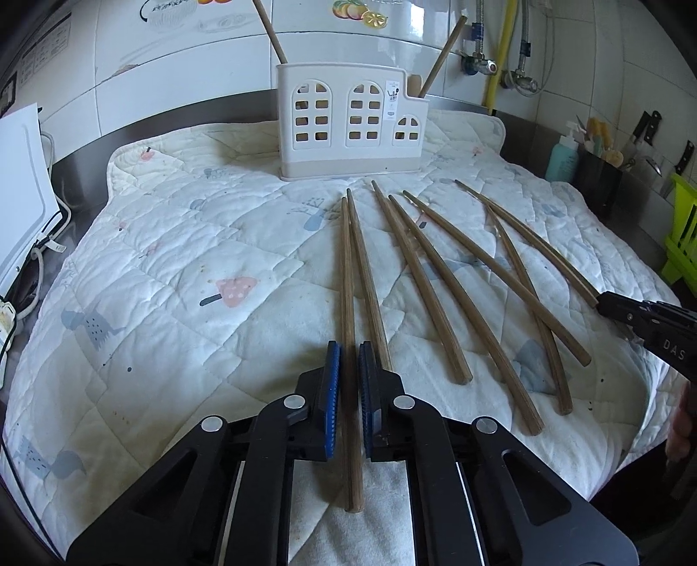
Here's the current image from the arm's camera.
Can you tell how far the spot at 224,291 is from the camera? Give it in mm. 155mm.
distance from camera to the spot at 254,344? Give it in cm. 12.9cm.
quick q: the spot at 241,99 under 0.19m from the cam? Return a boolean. False
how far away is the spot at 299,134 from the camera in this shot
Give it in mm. 268mm.
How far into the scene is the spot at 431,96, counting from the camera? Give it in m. 0.399m.
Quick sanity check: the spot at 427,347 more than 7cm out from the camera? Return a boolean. True
